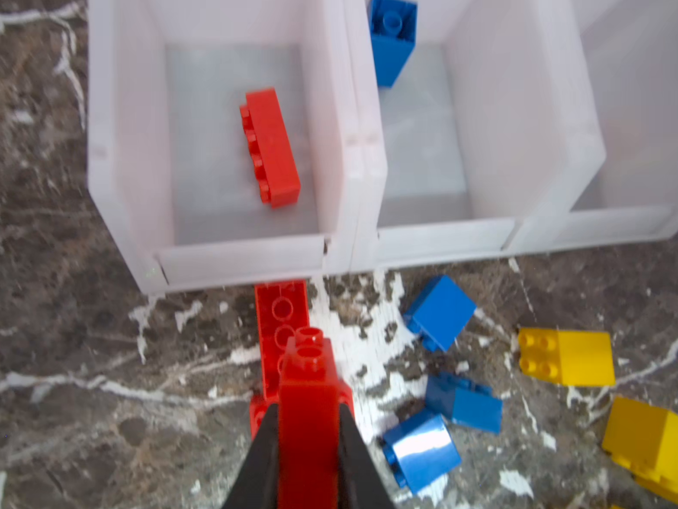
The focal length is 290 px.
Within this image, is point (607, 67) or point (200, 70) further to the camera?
point (607, 67)

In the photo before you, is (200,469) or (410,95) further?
(410,95)

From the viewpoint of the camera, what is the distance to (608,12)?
0.829ft

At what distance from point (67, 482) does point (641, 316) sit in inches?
16.76

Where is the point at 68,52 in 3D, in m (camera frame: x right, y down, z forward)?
(-0.193, -0.135, 0.187)

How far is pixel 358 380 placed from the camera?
206 millimetres

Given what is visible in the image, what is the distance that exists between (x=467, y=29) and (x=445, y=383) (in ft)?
0.769

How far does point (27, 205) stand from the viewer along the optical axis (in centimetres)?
16.9

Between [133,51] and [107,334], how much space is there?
6.12 inches

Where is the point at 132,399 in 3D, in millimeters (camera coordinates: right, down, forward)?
(-131, 85, 171)

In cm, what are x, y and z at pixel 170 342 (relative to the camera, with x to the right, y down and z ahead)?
(-11.1, 5.4, 18.0)

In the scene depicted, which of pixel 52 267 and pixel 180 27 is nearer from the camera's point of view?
pixel 52 267

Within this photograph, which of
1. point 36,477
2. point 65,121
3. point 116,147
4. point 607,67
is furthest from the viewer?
point 607,67

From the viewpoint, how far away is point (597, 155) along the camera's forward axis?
17.0 centimetres

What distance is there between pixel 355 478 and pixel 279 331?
0.119m

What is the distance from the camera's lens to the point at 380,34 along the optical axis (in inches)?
7.84

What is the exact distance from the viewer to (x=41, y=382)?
0.160 metres

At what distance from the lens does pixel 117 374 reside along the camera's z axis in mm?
170

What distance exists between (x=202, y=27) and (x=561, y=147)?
234mm

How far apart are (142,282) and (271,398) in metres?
0.095

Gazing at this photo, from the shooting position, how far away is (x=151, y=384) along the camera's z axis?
174mm

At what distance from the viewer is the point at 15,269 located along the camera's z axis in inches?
6.42

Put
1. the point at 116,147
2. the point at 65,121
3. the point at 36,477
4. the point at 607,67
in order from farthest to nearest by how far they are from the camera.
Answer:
1. the point at 607,67
2. the point at 65,121
3. the point at 36,477
4. the point at 116,147
